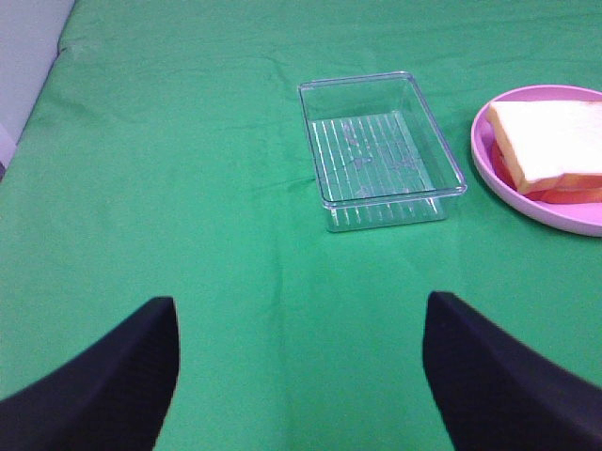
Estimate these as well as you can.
(1) Q: how far are the fingertips from the sandwich at (555, 148)? [cm] Roughly is fine.
Solution: About 42 centimetres.
